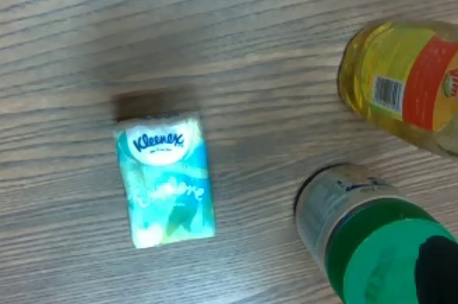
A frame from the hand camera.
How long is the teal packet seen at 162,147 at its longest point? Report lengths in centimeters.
7.5cm
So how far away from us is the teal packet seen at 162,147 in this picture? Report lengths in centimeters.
26.3cm
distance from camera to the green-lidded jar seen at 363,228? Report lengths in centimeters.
22.9cm
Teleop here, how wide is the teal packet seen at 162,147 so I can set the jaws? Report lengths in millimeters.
49mm
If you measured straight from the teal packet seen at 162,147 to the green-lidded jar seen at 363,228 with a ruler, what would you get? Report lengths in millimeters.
116mm
